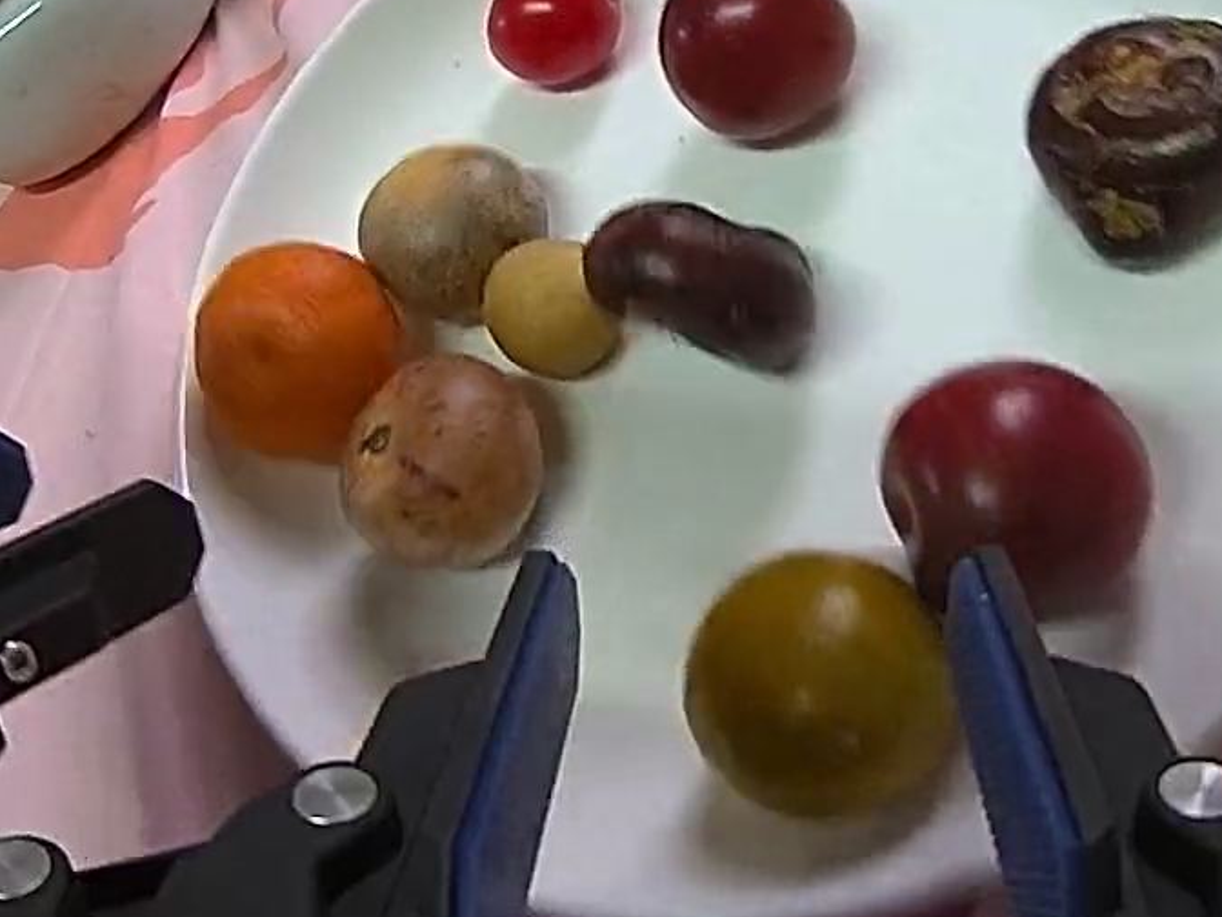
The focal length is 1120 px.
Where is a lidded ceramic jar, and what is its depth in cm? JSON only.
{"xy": [59, 4], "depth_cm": 29.7}
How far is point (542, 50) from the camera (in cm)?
25.3
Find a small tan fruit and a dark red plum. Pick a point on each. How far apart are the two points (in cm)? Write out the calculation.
Small tan fruit: at (553, 308), depth ≈ 20.8 cm
Dark red plum: at (1022, 486), depth ≈ 14.8 cm
Difference in the image plane ≈ 7.9 cm
Depth difference = 20.8 − 14.8 = 6.0 cm
Distance = √(difference in the image plane² + depth difference²) = √(7.9² + 6.0²) = 9.9 cm
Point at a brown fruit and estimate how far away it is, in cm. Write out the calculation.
Position in the image: (444, 463)
Opposite edges: (411, 566), (479, 361)
Size in pixels = √((479 − 411)² + (566 − 361)²) = 216 px
Actual size ≈ 3.9 cm
Distance = focal length × actual size ÷ size in pixels = 1120 × 3.9 ÷ 216 = 20.2 cm
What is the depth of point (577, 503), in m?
0.210
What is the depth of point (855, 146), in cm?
23.1
